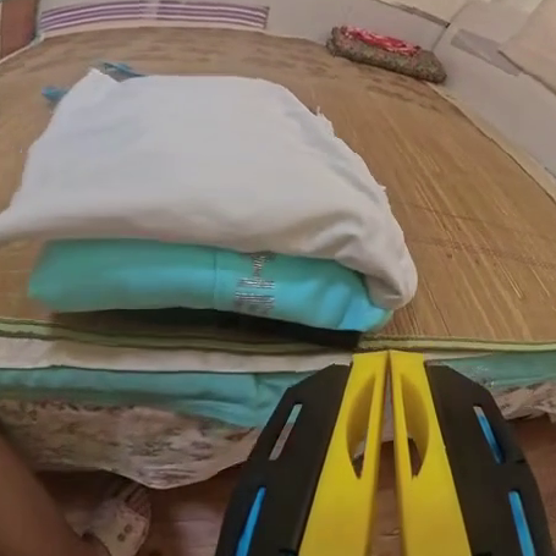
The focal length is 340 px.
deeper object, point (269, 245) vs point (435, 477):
Point (269, 245).
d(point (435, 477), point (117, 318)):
283 mm.
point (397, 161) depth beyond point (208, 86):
284 mm.
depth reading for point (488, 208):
557 mm.
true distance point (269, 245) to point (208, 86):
215 mm.
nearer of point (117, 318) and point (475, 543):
Point (475, 543).
